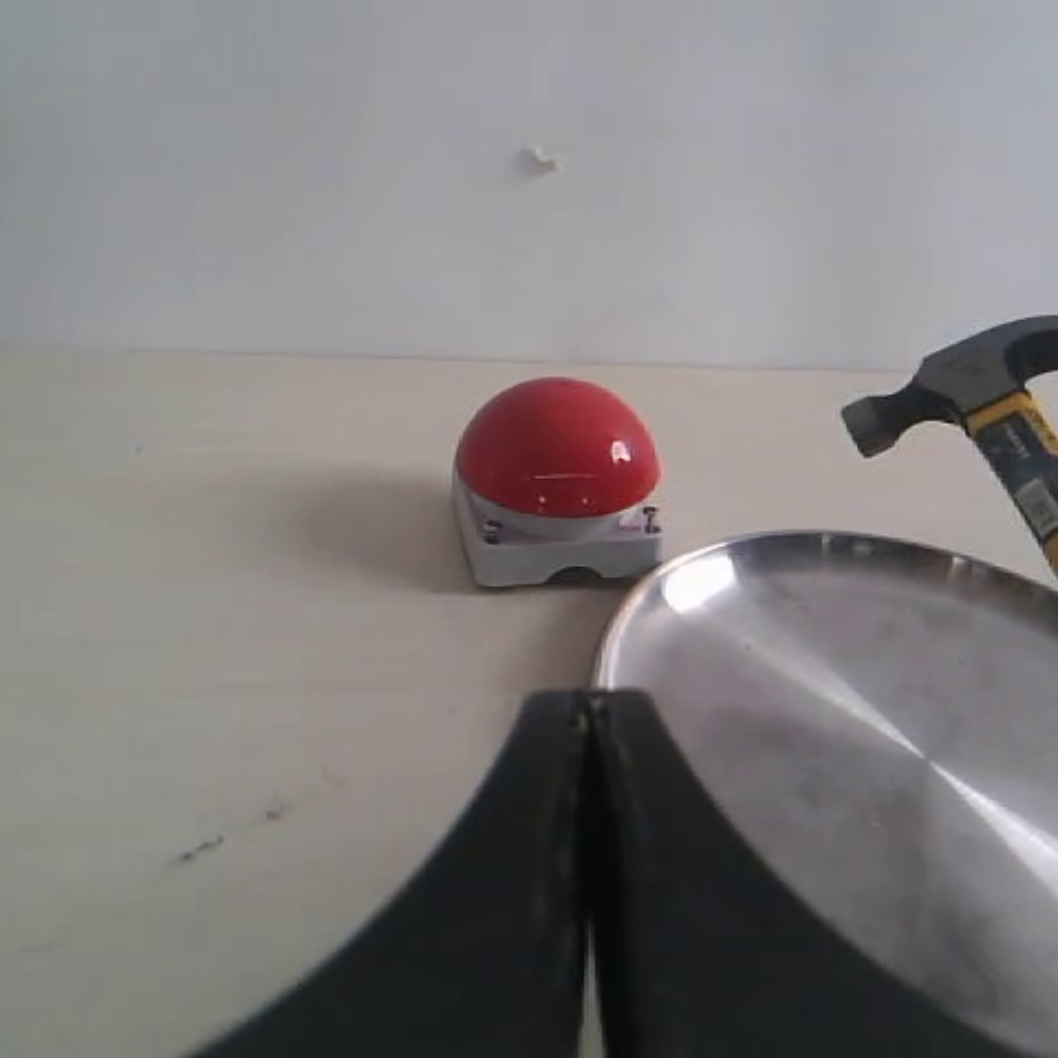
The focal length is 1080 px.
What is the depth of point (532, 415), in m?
0.467
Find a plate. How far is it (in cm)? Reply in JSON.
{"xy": [915, 752], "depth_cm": 41.2}
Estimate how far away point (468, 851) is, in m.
0.082
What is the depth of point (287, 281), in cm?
60.8
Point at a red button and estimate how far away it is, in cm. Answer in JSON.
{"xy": [556, 448], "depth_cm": 46.1}
